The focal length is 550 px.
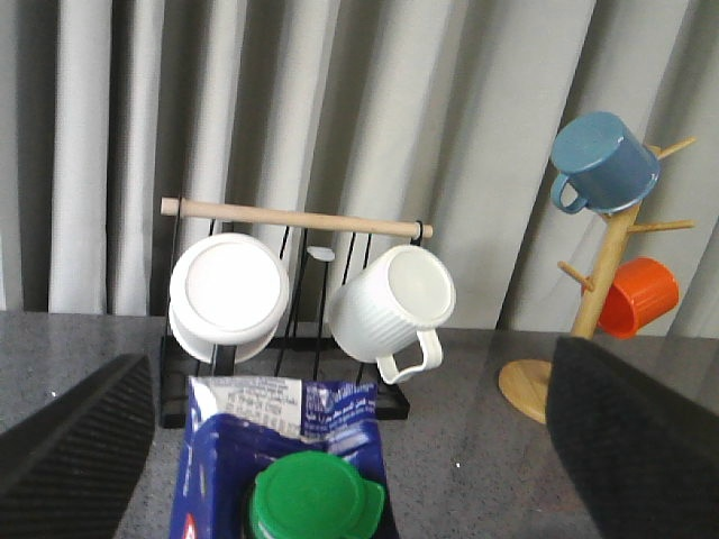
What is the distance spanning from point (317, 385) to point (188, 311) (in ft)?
0.732

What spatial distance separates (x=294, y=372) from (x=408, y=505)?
0.186 m

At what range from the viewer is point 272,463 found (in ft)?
0.551

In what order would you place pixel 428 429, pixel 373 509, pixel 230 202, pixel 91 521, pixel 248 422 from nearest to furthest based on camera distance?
pixel 91 521 → pixel 373 509 → pixel 248 422 → pixel 428 429 → pixel 230 202

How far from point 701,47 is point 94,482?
0.811m

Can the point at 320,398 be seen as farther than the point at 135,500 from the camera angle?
No

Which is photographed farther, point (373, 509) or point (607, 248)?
point (607, 248)

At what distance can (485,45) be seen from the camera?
2.039 feet

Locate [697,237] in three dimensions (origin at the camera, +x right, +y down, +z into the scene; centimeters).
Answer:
(47.4, -1.0, 78.2)

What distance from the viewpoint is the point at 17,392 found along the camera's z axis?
465mm

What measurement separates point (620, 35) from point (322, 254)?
0.459 metres

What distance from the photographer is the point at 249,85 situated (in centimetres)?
57.2

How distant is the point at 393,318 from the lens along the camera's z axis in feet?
1.444

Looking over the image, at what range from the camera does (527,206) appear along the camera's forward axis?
69.3 centimetres

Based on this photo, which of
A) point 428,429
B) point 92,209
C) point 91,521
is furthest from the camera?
point 92,209

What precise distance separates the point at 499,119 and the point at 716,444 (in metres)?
0.621

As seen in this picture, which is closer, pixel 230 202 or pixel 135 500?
pixel 135 500

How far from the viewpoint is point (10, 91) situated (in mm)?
516

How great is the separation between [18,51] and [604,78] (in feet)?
2.052

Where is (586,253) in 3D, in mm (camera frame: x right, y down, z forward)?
(304, 12, 741)

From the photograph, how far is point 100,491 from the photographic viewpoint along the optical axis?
8.0cm

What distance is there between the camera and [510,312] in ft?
2.537

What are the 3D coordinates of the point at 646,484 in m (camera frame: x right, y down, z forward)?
(0.038, 0.032, 0.074)
